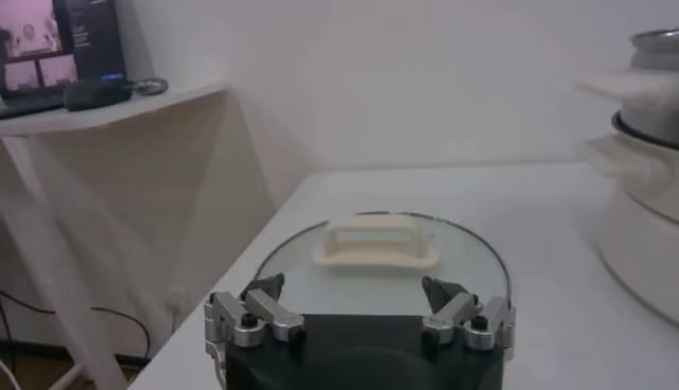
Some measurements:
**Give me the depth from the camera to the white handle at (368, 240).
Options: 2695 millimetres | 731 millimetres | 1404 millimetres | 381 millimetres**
381 millimetres

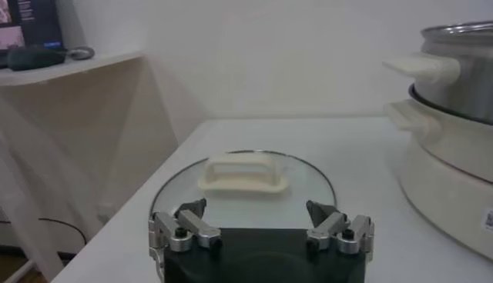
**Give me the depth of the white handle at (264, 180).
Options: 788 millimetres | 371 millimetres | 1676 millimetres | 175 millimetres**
371 millimetres

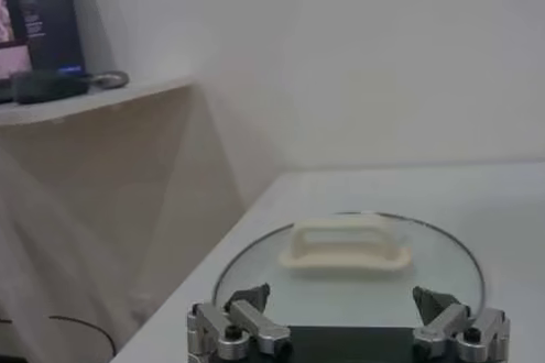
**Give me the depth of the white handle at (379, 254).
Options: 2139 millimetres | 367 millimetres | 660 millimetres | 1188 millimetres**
367 millimetres

